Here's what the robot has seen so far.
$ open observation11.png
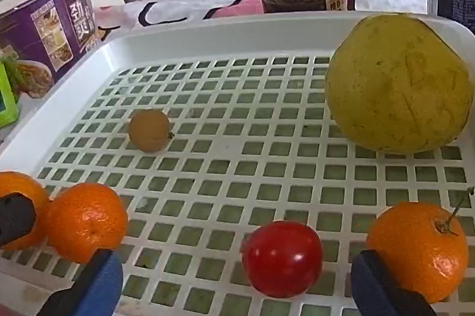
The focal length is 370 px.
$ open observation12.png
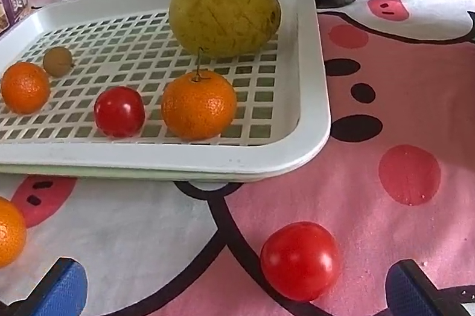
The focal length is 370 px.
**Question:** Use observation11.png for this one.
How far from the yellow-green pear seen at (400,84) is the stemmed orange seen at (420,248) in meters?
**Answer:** ~0.067 meters

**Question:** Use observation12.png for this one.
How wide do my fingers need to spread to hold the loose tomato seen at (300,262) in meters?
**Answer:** ~0.030 meters

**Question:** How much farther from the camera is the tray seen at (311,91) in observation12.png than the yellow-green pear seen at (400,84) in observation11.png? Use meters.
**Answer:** 0.040 meters

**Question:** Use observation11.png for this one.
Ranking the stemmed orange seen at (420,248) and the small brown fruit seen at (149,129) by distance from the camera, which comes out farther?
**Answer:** The small brown fruit

